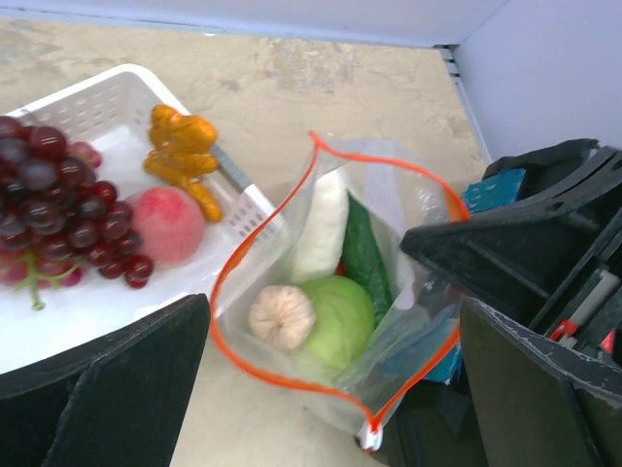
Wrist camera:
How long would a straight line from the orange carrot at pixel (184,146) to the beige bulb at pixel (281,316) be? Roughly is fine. That's roughly 16 centimeters.
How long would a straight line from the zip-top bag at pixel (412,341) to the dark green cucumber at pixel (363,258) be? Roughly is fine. That's roughly 17 centimeters.
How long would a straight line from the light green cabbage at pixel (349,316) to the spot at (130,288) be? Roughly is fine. That's roughly 20 centimeters.
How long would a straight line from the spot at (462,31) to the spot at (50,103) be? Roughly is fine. That's roughly 65 centimeters.
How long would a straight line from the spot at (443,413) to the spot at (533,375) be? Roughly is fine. That's roughly 27 centimeters.
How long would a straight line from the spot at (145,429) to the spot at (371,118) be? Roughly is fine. That's roughly 55 centimeters.
